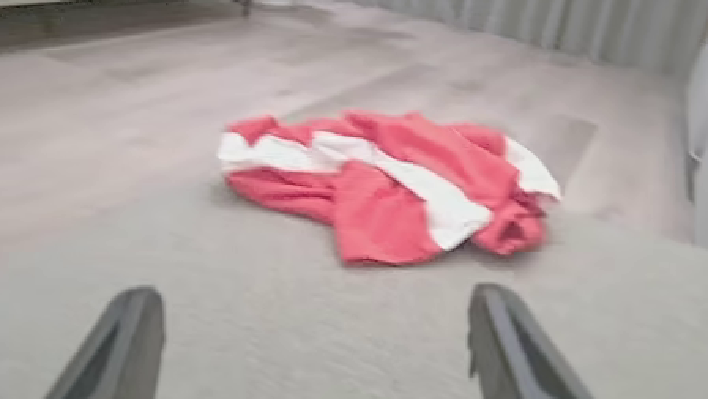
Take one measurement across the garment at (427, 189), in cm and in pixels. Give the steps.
Physical size: about 21.4 cm
Opposite edges: (229, 183), (559, 194)
Size in pixels = sqrt((559 - 229)^2 + (194 - 183)^2) = 330 px
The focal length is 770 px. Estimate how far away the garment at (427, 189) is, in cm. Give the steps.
Depth = focal length * physical size / size in pixels = 770 * 21.4 / 330 = 49.9 cm
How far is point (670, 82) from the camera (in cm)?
339.0
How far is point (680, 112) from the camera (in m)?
2.806
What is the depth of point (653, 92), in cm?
312.2
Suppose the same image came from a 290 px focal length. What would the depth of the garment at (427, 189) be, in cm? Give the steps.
Depth = focal length * physical size / size in pixels = 290 * 21.4 / 330 = 18.8 cm
